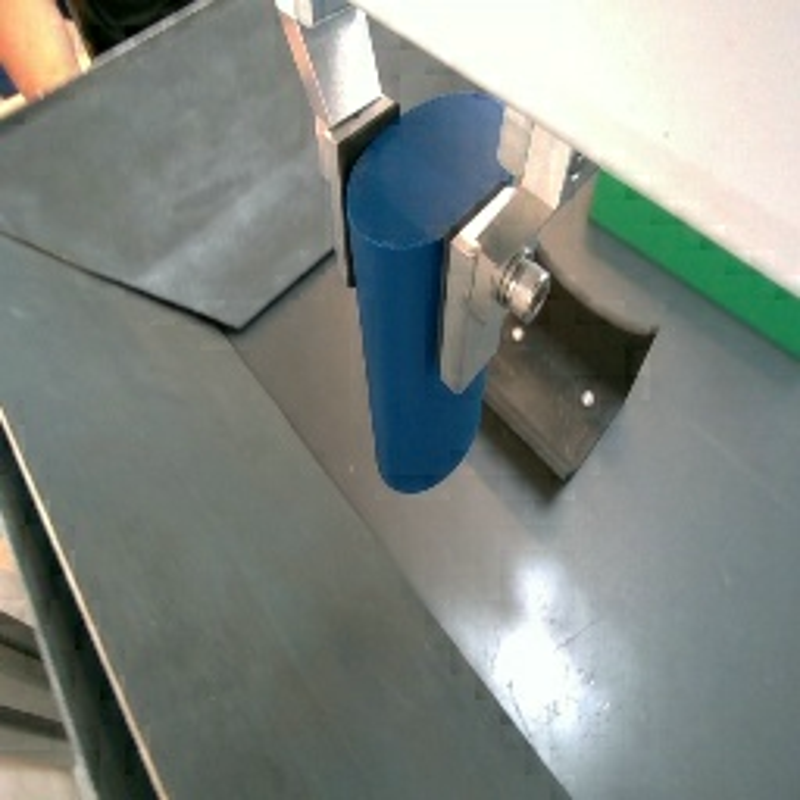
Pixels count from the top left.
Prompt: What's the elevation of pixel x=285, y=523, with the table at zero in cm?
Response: Its height is 5.9 cm.

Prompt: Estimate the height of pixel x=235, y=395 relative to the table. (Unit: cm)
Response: Its height is 3.4 cm.

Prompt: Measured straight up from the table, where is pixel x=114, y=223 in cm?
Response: It's 8.6 cm up.

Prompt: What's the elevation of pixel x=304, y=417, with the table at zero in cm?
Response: It's 0.0 cm up.

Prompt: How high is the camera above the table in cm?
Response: The camera is at 36.7 cm.

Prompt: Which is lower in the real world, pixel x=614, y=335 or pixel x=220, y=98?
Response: It's pixel x=614, y=335.

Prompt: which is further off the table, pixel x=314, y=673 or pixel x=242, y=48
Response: It's pixel x=242, y=48.

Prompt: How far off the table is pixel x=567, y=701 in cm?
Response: Its height is 0.0 cm.

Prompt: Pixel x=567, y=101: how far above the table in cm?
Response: Its height is 32.5 cm.

